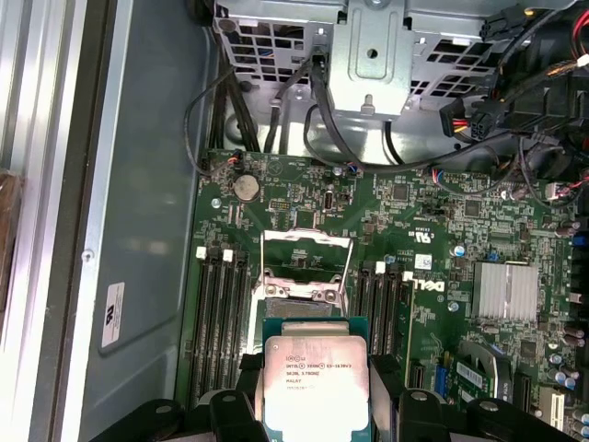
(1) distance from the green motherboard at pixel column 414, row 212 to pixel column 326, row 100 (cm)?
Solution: roughly 12.2cm
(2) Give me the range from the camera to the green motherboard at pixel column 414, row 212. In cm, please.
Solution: 29.1cm.
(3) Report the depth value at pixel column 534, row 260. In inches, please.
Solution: 11.3in.
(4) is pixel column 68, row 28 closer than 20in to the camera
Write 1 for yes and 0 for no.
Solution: 1
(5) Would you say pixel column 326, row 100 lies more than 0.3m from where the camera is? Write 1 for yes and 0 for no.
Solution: 0
